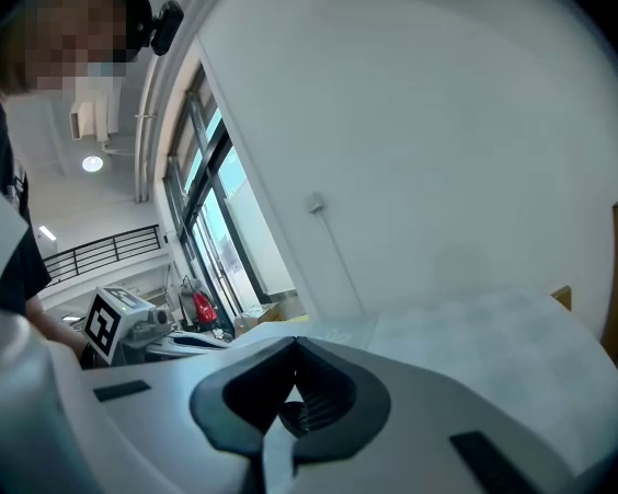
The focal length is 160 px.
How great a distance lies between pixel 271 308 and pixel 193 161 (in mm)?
3074

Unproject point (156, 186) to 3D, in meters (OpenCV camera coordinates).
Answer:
(-4.045, -1.696, 3.313)

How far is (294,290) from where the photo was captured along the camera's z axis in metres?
1.637

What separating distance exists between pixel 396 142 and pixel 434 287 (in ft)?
1.937

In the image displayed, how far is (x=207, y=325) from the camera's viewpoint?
2.388 metres

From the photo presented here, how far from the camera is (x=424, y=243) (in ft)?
1.894

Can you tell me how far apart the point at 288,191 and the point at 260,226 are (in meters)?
0.798

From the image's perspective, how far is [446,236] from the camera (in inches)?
20.62

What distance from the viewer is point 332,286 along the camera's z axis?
34.55 inches

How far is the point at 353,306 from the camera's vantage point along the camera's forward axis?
2.724 feet

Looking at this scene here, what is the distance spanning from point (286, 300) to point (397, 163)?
159.6 centimetres

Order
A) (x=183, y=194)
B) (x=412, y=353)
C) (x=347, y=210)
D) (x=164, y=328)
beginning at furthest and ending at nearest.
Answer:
(x=183, y=194)
(x=347, y=210)
(x=412, y=353)
(x=164, y=328)

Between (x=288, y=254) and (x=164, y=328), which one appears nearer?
(x=164, y=328)

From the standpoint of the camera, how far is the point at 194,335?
0.182m

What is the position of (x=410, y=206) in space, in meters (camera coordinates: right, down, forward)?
(0.390, -0.159, 0.582)

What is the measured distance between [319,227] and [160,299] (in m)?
5.309

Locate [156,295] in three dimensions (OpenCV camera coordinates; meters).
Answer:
(-4.326, 1.312, 3.499)

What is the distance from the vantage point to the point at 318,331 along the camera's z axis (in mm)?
551

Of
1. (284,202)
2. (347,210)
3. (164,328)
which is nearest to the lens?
(164,328)

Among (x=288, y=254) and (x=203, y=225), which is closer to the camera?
(x=288, y=254)

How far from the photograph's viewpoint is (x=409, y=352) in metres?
0.277

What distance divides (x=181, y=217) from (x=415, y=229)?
3.915 metres

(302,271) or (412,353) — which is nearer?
(412,353)
